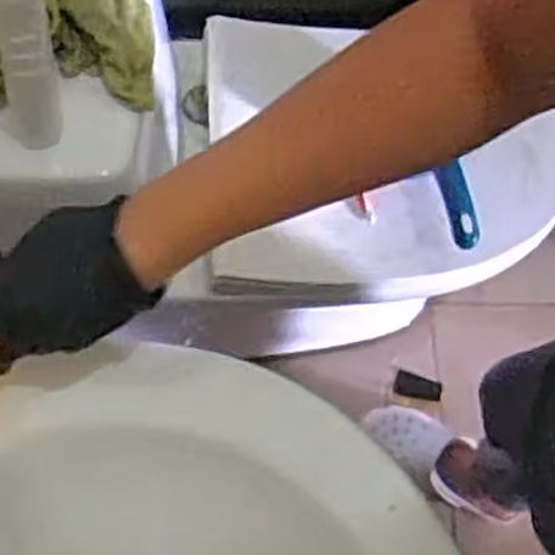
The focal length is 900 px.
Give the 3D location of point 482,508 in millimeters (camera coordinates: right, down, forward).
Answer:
(274, 309, 1269)

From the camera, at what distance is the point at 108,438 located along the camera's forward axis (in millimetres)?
543

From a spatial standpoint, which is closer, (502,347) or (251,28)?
(251,28)

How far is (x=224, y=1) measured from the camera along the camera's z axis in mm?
1494

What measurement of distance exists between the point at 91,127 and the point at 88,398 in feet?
1.006

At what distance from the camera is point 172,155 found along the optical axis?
3.438 feet

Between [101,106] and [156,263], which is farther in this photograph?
[101,106]

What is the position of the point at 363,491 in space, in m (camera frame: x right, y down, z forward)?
(0.047, 0.120, 0.526)

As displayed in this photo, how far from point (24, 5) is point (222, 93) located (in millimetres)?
460

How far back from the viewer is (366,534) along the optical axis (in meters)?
0.527

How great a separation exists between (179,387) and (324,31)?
2.266 ft

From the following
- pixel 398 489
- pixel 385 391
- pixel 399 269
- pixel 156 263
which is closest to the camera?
pixel 156 263

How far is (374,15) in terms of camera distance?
1587 mm

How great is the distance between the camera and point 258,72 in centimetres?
106.0

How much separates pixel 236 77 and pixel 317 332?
1.558 ft

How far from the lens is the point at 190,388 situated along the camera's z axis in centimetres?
54.5

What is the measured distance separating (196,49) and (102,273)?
2.226 feet

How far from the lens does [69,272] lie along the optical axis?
0.477 meters

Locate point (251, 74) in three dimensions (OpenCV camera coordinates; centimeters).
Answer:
(-3.2, -24.3, 105.6)

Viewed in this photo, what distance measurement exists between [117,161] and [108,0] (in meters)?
0.152

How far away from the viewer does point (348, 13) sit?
158.2cm

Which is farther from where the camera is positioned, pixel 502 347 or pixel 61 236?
pixel 502 347

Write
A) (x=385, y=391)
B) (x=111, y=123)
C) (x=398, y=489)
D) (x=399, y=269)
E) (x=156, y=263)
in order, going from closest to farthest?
(x=156, y=263) → (x=398, y=489) → (x=111, y=123) → (x=399, y=269) → (x=385, y=391)
